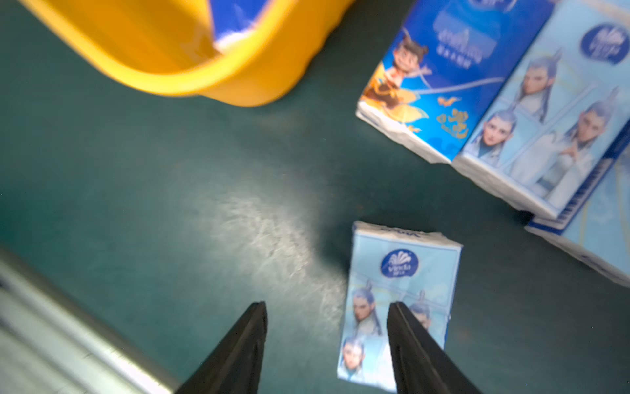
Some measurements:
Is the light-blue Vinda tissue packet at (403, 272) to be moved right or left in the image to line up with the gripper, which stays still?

Left

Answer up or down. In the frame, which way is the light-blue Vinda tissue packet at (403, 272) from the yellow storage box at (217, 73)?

Down

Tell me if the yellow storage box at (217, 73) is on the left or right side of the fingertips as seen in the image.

Left

